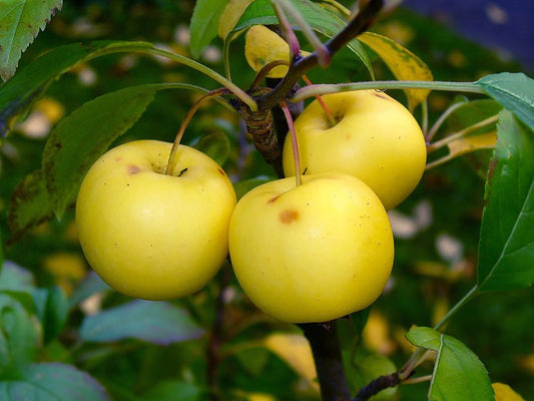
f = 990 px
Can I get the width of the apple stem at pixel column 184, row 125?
0.2 centimetres.
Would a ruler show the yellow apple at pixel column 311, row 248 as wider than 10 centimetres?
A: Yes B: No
B: No
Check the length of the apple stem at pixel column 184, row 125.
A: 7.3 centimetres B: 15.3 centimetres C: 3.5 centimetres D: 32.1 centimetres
C: 3.5 centimetres
